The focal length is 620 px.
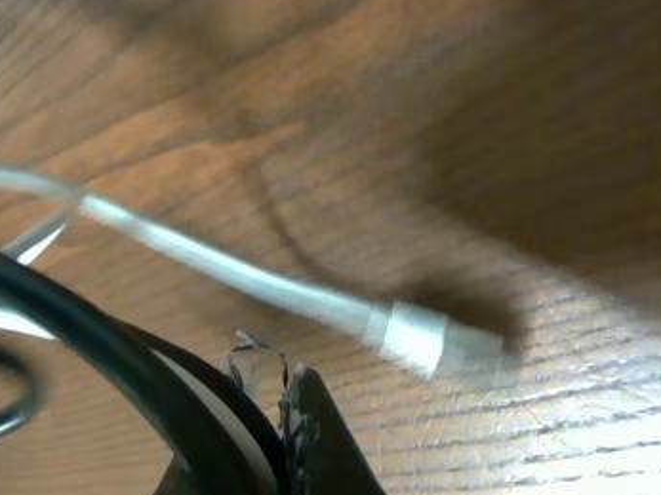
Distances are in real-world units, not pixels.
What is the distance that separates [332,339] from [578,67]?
8.5cm

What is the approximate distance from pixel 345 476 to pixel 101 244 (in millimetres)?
164

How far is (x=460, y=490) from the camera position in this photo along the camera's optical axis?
0.15 m

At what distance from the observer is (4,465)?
0.26 metres

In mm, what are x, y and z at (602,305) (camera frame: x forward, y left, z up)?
(128, -53, -11)

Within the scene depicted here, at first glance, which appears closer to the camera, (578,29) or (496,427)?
(578,29)

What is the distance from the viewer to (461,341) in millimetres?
145

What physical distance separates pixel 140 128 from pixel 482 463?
0.441 feet

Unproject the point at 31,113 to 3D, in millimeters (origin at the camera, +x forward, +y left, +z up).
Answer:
(220, 113, 51)

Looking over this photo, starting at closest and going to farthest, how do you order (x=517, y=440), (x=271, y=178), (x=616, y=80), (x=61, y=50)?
(x=616, y=80), (x=517, y=440), (x=271, y=178), (x=61, y=50)

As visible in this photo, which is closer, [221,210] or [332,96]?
[332,96]

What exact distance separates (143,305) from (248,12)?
0.10 meters

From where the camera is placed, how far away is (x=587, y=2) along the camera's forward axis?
0.398 ft

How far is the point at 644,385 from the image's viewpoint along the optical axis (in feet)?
0.42

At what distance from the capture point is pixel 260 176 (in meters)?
0.17

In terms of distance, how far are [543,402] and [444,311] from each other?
0.03m

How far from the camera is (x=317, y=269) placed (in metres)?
0.16

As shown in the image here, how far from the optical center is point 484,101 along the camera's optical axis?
13.4 cm

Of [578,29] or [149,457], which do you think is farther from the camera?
[149,457]

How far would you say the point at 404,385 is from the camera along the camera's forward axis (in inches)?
6.05

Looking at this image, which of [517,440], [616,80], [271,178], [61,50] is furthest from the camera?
[61,50]

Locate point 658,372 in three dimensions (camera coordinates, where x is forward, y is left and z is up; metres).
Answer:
(0.125, -0.061, -0.023)
